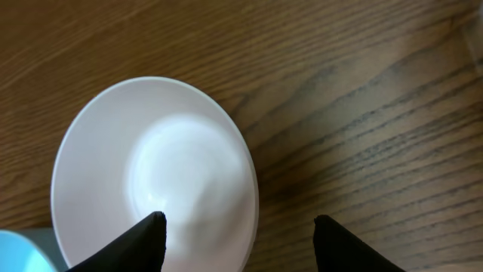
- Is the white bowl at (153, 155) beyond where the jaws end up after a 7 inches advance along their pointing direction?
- no
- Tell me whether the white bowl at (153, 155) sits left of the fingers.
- yes
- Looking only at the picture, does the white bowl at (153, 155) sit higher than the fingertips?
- yes
